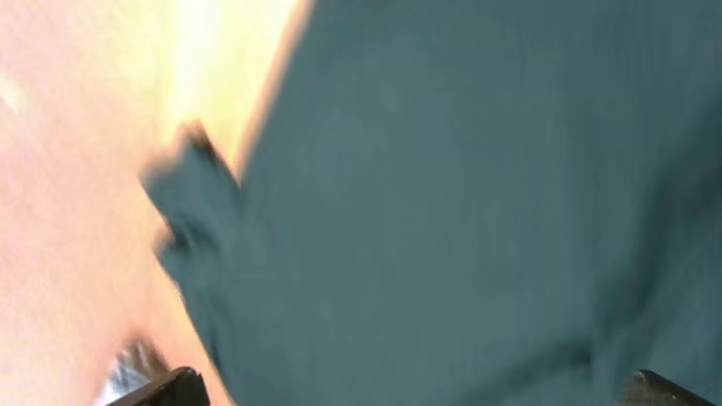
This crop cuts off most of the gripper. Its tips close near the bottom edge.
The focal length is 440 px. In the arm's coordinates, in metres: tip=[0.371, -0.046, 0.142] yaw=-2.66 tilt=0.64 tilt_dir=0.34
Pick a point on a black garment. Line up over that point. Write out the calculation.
Black garment: pixel (534, 215)
Spot straight below the gripper: (603, 218)
Gap right in the picture ≈ -0.033 m
Gap up in the picture ≈ -0.005 m
Picture right, in the arm's axes = (cos(yaw), sin(yaw)) = (cos(-2.66), sin(-2.66)) = (-0.886, -0.463)
Picture up, in the arm's axes = (-sin(yaw), cos(yaw)) = (0.463, -0.886)
Move = gap right · picture right + gap up · picture up = -0.033 · (-0.886, -0.463) + (-0.005) · (0.463, -0.886) = (0.027, 0.020) m
Target = tip + move = (0.371, -0.046) + (0.027, 0.020) = (0.398, -0.026) m
Distance to move = √(0.027² + 0.020²) = 0.034 m
Lined up before moving (within 0.02 m)? 0.034 ≥ 0.02, so no
